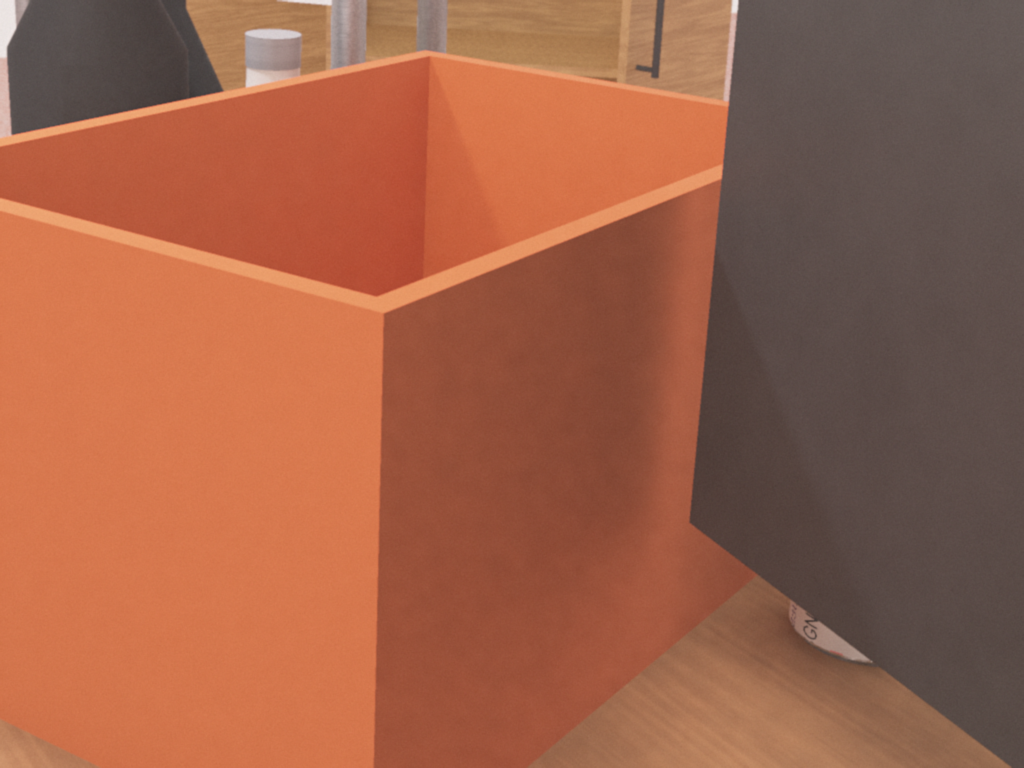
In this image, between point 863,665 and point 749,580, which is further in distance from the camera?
point 749,580

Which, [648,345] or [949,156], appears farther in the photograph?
[648,345]

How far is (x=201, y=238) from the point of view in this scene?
824 millimetres

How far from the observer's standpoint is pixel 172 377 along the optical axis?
23.32 inches

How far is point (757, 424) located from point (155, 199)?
0.999ft

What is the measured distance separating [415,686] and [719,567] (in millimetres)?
252

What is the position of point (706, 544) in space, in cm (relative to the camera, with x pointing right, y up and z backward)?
(9.0, -7.5, -79.5)

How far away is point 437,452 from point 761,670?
0.261 m

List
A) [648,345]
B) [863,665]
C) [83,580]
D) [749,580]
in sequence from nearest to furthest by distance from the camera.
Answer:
[83,580]
[648,345]
[863,665]
[749,580]

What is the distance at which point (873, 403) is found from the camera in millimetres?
605

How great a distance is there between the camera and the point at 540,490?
2.118ft

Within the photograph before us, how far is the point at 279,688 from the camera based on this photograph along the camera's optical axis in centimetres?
60.6

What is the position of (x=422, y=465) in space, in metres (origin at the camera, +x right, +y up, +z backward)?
(-0.030, -0.027, -0.571)

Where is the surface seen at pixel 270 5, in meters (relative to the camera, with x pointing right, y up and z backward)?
(-0.357, 0.559, -2.529)

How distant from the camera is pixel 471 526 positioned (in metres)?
0.608

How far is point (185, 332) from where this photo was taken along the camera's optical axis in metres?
0.583

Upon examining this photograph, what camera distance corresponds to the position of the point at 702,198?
0.704 metres

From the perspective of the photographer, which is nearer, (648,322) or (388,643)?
(388,643)

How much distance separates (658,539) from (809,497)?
115mm

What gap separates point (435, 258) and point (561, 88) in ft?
0.441

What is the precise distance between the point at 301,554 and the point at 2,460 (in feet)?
0.488

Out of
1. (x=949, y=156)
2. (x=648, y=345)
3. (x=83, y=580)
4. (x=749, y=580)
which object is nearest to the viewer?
(x=949, y=156)

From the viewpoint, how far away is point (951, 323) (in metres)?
0.563
